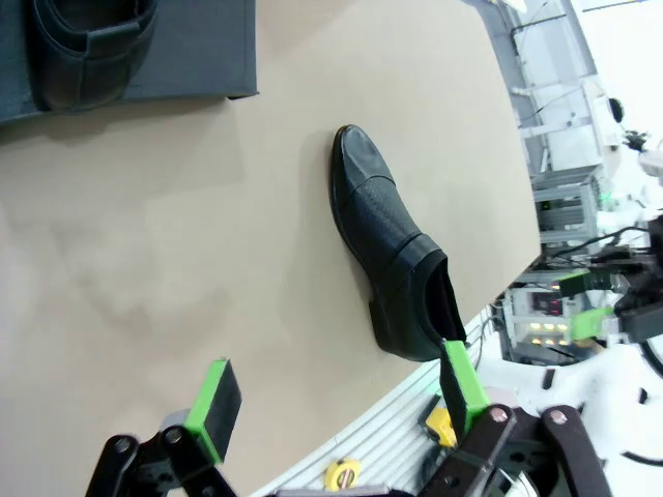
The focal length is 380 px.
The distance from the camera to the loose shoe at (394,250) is 37.0 cm.
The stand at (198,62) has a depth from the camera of 24.0 cm.
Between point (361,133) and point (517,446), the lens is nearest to point (517,446).
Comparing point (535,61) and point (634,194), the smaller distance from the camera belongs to point (634,194).
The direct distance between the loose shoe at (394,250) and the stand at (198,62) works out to 24.7 cm.
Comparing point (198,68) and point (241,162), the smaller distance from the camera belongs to point (198,68).
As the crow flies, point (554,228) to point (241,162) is 267.6 cm.
